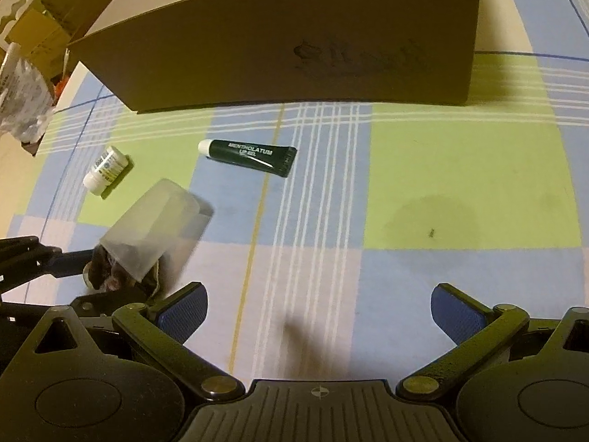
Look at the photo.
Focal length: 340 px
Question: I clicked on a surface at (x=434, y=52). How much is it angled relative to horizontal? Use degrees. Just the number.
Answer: 88

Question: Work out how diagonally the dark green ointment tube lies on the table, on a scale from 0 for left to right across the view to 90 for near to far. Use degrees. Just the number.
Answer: 14

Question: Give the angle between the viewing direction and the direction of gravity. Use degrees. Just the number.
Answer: 28

